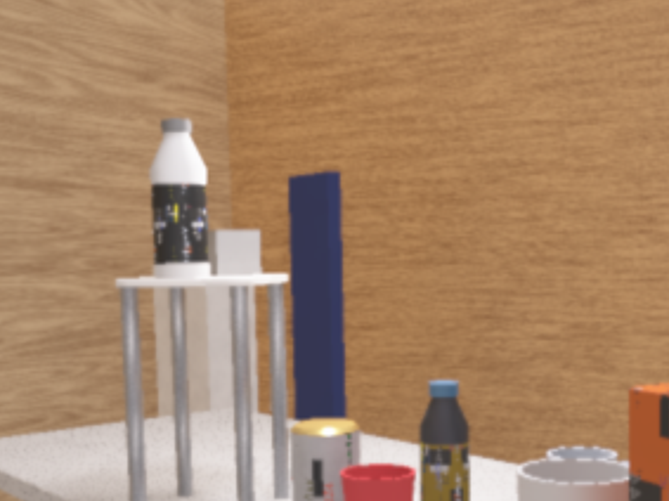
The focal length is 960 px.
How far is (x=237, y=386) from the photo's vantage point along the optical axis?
0.98m

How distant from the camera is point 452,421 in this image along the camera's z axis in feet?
3.11

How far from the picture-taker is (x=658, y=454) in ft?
1.95

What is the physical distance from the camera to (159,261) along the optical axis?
1.00m
